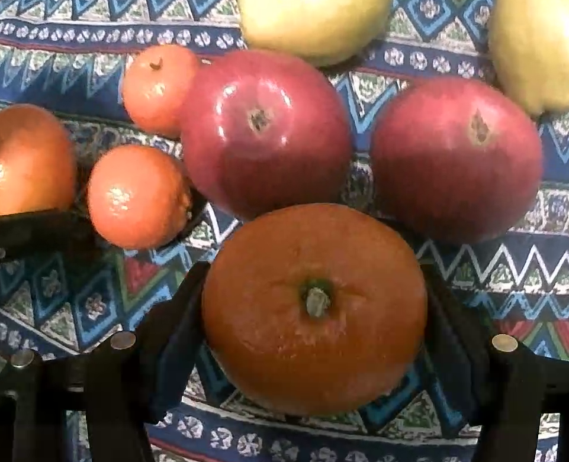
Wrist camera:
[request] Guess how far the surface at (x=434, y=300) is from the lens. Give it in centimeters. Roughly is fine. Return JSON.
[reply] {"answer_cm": 9}
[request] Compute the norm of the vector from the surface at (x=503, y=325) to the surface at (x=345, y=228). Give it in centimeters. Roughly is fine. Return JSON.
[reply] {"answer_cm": 11}
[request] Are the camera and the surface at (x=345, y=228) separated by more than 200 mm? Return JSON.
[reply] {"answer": false}
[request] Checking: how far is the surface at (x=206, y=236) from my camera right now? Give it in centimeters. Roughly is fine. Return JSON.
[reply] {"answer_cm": 17}
